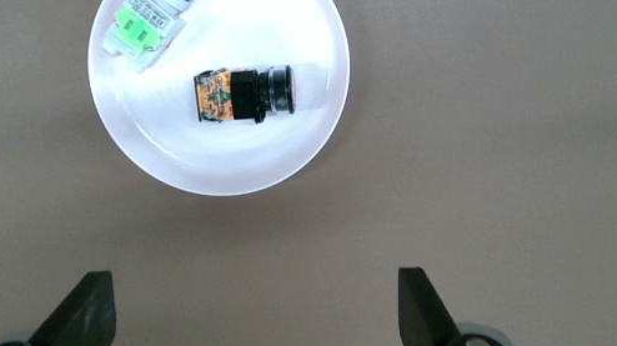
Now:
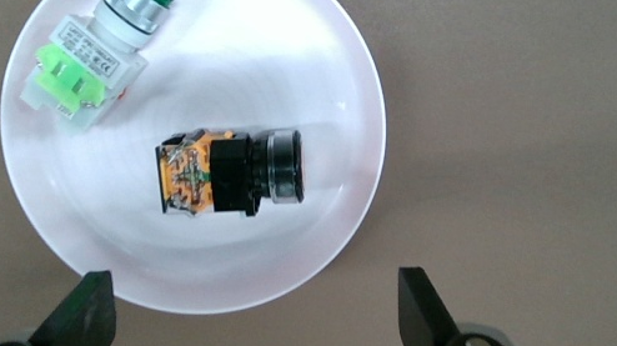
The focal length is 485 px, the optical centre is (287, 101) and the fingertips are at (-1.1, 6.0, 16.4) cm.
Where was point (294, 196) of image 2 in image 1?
[287, 109]
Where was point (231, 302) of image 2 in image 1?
[244, 187]
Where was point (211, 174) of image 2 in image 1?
[231, 93]
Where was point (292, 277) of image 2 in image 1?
[285, 170]
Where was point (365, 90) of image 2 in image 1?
[336, 41]
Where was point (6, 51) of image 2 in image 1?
[90, 16]
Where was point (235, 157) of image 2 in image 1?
[247, 82]
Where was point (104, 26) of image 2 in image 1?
out of view
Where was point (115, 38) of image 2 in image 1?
[166, 3]
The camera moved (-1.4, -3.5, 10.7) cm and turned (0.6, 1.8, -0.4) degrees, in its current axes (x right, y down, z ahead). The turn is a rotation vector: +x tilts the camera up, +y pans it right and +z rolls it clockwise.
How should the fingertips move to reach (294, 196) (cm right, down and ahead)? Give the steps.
Same point in image 1: (287, 109)
Lens distortion: small
Without the rotation = (287, 109) rotated by (-0.6, -1.8, 0.4) degrees = (272, 114)
Disparity in y = 114 - 196 = -82 px
Pixels from centre = 114 - 101 = 13 px
Depth = (focal length · move down - pixels from centre · move ahead) / disparity = (485 · (-3.5) - 13 · 10.7) / (-82) = (-1697.5 - 139.1) / (-82) = -1836.6 / (-82) = 22.4 cm
Right of the camera = (x - centre x) · depth / focal length = (294 - 287) · 22.4 / 485 = 0.3 cm
Down from the camera = (y - centre y) · depth / focal length = (196 - 101) · 22.4 / 485 = 4.4 cm
From the fingertips = (right, down, depth) - fingertips = (0.3, 4.4, 22.4) - (-1.1, 6.0, 16.4) = (1.4, -1.6, 6.0) cm
If I closed now, would that point be between the fingertips? no
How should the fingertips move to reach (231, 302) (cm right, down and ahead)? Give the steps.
Same point in image 1: (244, 187)
Lens distortion: small
Without the rotation = (244, 187) rotated by (-0.6, -1.8, 0.4) degrees = (228, 192)
Disparity in y = 192 - 302 = -110 px
Pixels from centre = 192 - 101 = 91 px
Depth = (focal length · move down - pixels from centre · move ahead) / disparity = (485 · (-3.5) - 91 · 10.7) / (-110) = (-1697.5 - 973.7) / (-110) = -2671.2 / (-110) = 24.3 cm
Right of the camera = (x - centre x) · depth / focal length = (231 - 287) · 24.3 / 485 = -2.8 cm
Down from the camera = (y - centre y) · depth / focal length = (302 - 101) · 24.3 / 485 = 10.1 cm
From the fingertips = (right, down, depth) - fingertips = (-2.8, 10.1, 24.3) - (-1.1, 6.0, 16.4) = (-1.7, 4.1, 7.9) cm
If I closed now, would that point be between the fingertips? no
